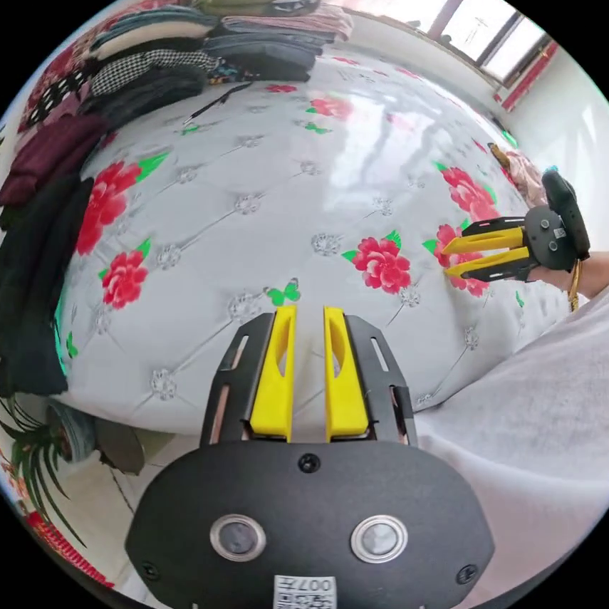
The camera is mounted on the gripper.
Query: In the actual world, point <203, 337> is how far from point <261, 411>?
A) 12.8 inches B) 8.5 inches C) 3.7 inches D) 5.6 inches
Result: D
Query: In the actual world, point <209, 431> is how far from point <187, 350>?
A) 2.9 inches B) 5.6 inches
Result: B
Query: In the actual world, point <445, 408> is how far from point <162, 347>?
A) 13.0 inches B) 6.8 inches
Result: A
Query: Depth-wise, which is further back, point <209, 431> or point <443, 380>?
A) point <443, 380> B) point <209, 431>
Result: A
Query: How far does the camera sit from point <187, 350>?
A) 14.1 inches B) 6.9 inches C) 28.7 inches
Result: B
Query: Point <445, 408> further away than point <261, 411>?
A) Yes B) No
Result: A
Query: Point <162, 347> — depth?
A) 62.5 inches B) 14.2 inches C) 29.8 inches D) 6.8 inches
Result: D
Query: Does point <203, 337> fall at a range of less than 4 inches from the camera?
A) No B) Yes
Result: A
